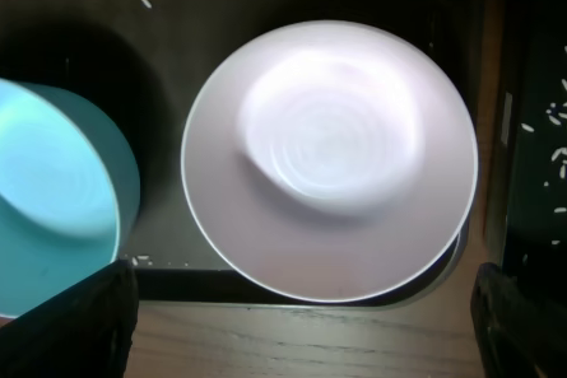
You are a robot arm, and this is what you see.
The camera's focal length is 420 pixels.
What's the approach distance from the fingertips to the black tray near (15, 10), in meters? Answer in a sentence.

I'd say 0.146 m.

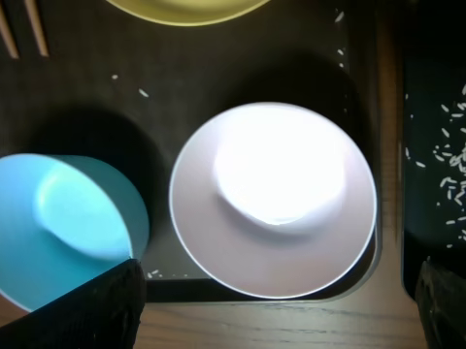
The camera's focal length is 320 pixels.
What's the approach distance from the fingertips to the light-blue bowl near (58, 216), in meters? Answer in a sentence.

I'd say 0.140 m.

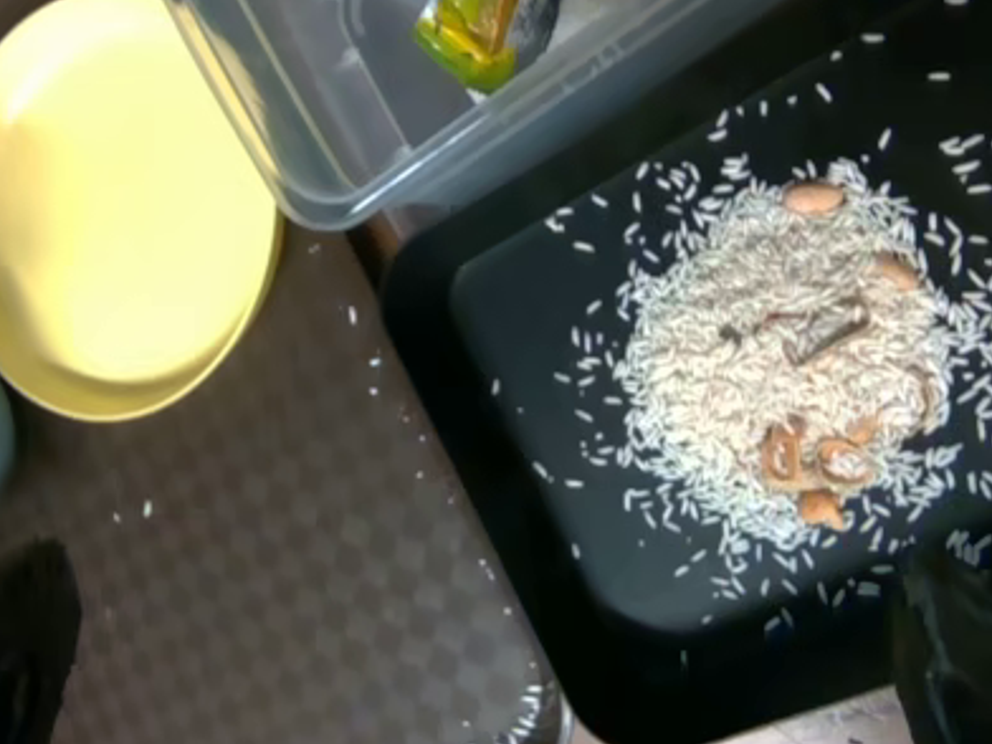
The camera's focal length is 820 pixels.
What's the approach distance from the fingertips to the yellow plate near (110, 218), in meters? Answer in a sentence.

I'd say 0.283 m.

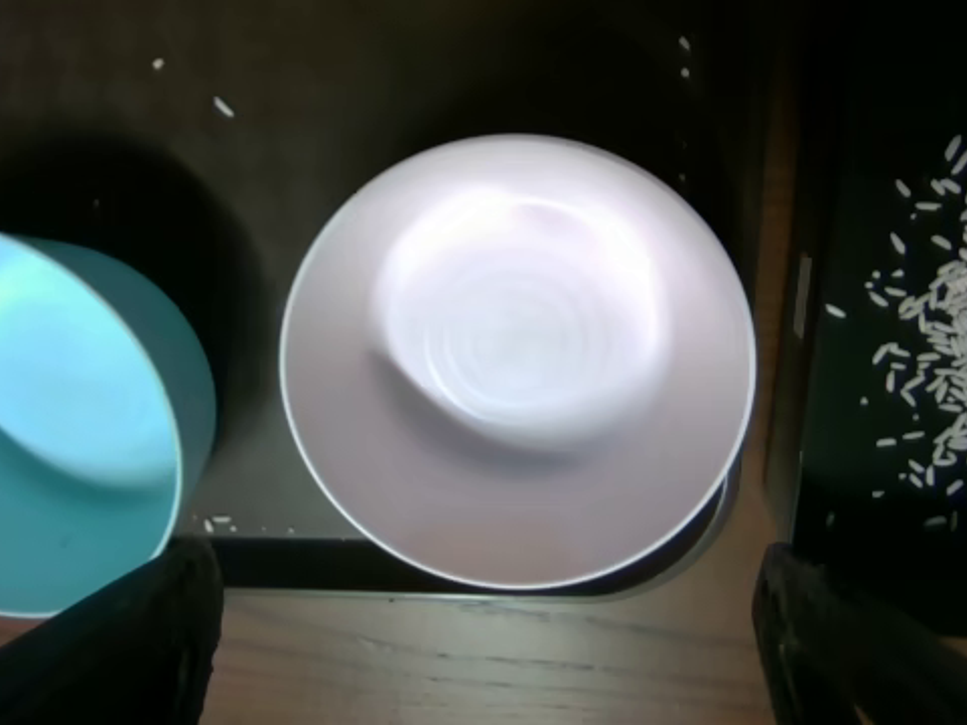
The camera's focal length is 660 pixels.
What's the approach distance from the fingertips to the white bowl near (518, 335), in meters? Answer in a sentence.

I'd say 0.120 m.

